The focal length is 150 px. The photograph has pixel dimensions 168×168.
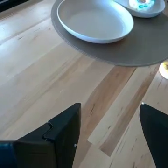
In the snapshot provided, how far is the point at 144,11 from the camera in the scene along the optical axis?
1.498 ft

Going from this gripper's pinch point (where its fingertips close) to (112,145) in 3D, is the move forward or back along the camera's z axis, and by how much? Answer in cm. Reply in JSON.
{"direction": "forward", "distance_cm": 13.5}

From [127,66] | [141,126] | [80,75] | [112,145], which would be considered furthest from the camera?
[127,66]

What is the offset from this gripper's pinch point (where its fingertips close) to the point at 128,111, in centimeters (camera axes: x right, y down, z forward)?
(6.2, 3.3, 17.1)

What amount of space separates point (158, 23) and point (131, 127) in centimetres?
37.1

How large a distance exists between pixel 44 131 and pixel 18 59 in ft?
0.97

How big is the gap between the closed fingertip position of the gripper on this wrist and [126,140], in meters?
0.17

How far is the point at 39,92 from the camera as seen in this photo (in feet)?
0.95

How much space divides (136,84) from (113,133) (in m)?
0.12

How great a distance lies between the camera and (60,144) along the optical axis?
6.3 centimetres

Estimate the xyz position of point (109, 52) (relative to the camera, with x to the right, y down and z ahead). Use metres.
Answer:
(0.064, -0.077, 0.365)

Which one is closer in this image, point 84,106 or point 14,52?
point 84,106

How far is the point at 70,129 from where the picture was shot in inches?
3.05

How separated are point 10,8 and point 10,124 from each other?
32.9cm

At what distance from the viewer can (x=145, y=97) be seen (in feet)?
0.98

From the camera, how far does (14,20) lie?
1.316 feet

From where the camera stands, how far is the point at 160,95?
12.00 inches

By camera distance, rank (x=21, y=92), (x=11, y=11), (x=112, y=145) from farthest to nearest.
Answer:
(x=11, y=11) → (x=21, y=92) → (x=112, y=145)

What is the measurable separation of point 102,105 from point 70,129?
8.24 inches

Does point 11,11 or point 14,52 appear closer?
point 14,52

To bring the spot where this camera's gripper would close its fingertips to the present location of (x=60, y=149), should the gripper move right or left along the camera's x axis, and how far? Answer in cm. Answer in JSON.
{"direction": "left", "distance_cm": 3.2}

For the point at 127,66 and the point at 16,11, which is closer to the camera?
the point at 127,66

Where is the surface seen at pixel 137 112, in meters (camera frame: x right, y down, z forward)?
(0.102, 0.055, 0.278)

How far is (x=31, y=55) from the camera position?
33.9cm

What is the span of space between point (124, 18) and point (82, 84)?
0.794ft

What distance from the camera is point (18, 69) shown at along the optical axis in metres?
0.32

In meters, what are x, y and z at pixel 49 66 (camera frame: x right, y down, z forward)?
(-0.070, -0.036, 0.325)
